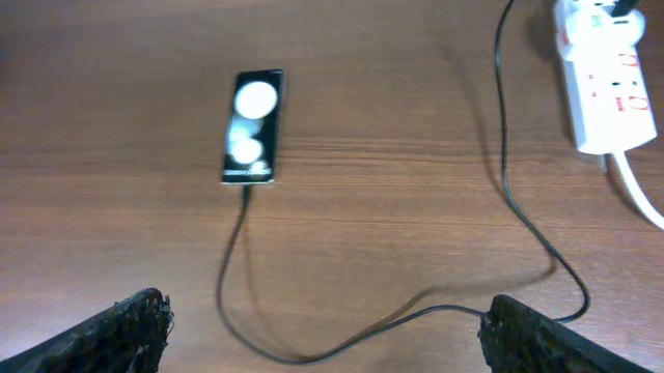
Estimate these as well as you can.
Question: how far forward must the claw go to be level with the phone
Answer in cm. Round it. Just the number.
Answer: 37

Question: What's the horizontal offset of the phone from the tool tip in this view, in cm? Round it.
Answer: left 10

